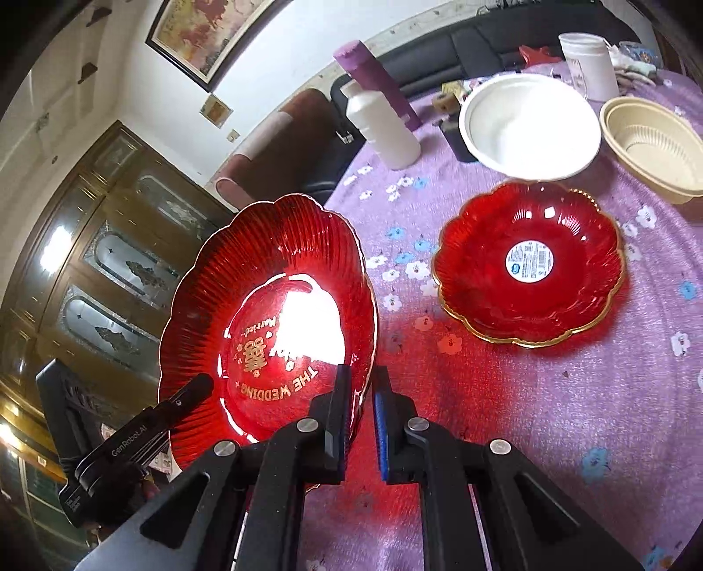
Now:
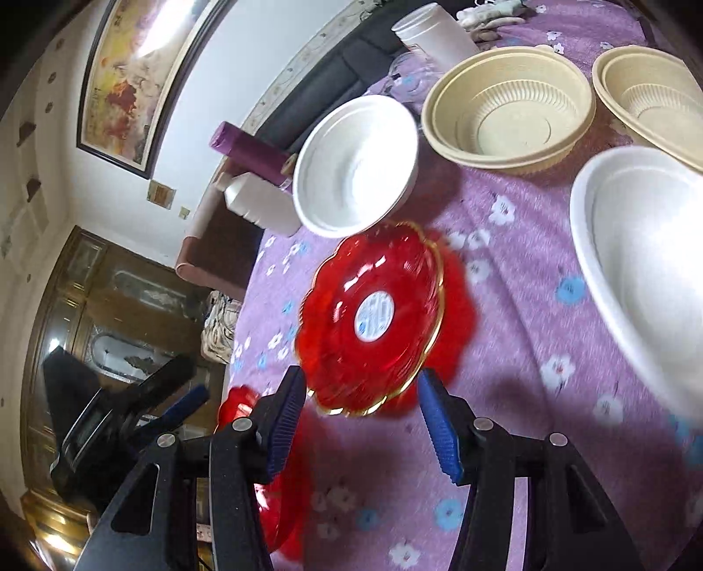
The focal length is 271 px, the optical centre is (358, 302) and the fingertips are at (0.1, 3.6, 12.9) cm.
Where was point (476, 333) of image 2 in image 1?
[630, 299]
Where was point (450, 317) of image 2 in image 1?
[622, 282]
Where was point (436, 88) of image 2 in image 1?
[610, 103]
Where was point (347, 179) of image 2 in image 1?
[503, 134]
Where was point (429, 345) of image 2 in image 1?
[606, 304]
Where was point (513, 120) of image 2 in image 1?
[651, 157]
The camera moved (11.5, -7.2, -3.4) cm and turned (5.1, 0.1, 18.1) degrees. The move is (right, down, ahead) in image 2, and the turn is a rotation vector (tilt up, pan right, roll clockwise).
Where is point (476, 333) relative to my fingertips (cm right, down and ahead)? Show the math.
Same point in image 1: (630, 299)
Lens distortion: too large to triangulate
Depth by eye ≈ 15.7 cm
Right of the camera ≈ 7.4 cm
Down from the camera ≈ 1.9 cm
From the fingertips = (right, down, depth) − fingertips = (7.4, 1.9, 15.7) − (0.1, 3.6, 12.9) = (7.3, -1.7, 2.8) cm
Between the fingers? no
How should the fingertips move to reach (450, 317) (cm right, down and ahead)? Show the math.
Same point in image 1: (622, 282)
Lens distortion: too large to triangulate
Depth by eye ≈ 17.6 cm
Right of the camera ≈ 6.2 cm
Down from the camera ≈ 1.0 cm
From the fingertips = (right, down, depth) − fingertips = (6.2, 1.0, 17.6) − (0.1, 3.6, 12.9) = (6.1, -2.6, 4.7) cm
Between the fingers? no
